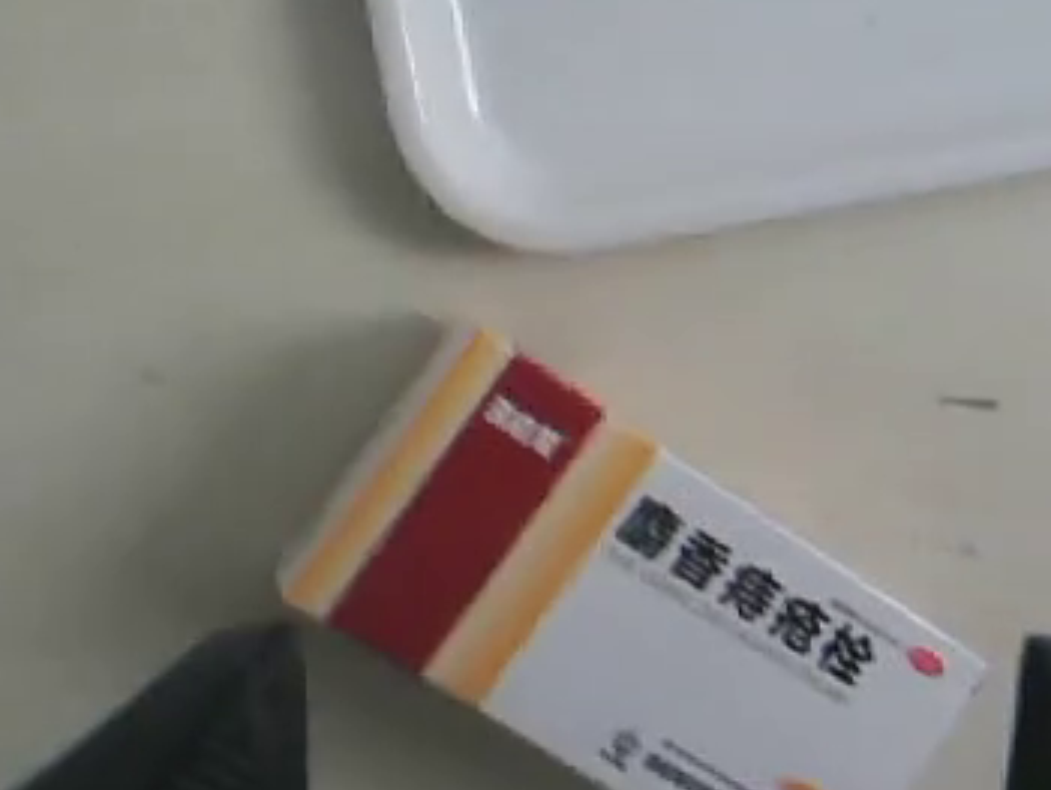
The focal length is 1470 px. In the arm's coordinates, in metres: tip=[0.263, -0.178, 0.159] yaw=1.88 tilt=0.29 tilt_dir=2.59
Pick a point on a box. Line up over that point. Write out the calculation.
Box: pixel (517, 545)
Where the gripper would land: (489, 393)
Error right in the picture ≈ 0.004 m
Error up in the picture ≈ -0.027 m
Picture right, in the arm's axes = (cos(yaw), sin(yaw)) = (cos(1.88), sin(1.88)) = (-0.304, 0.953)
Picture up, in the arm's axes = (-sin(yaw), cos(yaw)) = (-0.953, -0.304)
Move = error right × picture right + error up × picture up = 0.004 × (-0.304, 0.953) + (-0.027) × (-0.953, -0.304) = (0.025, 0.012) m
Goal = tip + move = (0.263, -0.178) + (0.025, 0.012) = (0.288, -0.166) m
Distance to move = √(0.025² + 0.012²) = 0.028 m
Lined up before the move (within 0.02 m)? 0.028 ≥ 0.02, so no
